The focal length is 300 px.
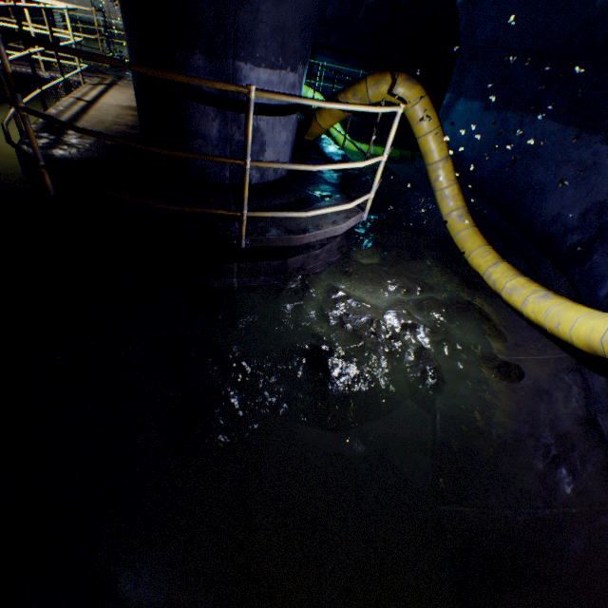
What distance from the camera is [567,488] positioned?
7.80ft

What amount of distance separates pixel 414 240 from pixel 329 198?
205cm

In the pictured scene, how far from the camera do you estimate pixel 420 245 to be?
17.6 ft

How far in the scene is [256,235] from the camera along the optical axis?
3.11 metres

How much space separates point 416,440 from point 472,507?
2.04 feet

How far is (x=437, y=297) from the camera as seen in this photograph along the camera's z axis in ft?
14.4

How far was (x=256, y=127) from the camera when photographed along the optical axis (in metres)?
3.69

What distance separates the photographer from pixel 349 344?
329 cm

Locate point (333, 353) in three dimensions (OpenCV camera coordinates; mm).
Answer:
(301, 502, 3061)

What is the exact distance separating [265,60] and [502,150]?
557 cm

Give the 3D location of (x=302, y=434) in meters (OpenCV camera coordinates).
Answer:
(-0.01, 1.14, 2.64)

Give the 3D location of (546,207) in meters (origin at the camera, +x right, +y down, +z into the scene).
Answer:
(4.17, -1.66, 5.22)

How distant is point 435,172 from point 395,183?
3.17 metres

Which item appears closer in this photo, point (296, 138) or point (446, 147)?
point (446, 147)

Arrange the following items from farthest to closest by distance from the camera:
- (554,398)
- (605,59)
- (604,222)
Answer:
(605,59) → (604,222) → (554,398)

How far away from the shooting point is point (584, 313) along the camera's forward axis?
296cm

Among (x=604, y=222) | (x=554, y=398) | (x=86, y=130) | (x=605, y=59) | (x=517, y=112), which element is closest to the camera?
(x=86, y=130)

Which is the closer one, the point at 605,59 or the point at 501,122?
the point at 605,59

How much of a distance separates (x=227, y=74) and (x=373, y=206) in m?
4.10

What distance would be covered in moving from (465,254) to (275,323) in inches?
140

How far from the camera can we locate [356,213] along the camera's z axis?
404 centimetres

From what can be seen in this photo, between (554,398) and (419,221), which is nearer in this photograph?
(554,398)

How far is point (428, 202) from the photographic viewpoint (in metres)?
7.45
